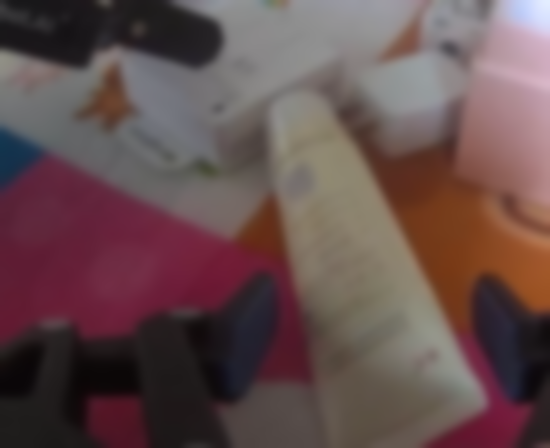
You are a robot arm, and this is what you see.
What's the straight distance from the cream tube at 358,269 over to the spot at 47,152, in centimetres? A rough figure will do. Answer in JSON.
{"estimate_cm": 17}

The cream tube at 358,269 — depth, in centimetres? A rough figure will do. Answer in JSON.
{"estimate_cm": 13}

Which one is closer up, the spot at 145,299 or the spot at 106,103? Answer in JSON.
{"estimate": "spot at 145,299"}

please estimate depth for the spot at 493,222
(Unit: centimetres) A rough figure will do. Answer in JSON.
{"estimate_cm": 20}

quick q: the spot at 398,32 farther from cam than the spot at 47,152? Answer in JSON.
{"estimate": true}

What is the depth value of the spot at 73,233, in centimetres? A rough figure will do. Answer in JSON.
{"estimate_cm": 21}

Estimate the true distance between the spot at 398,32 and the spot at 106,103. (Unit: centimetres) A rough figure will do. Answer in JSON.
{"estimate_cm": 15}

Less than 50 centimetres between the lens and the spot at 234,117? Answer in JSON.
{"estimate": true}

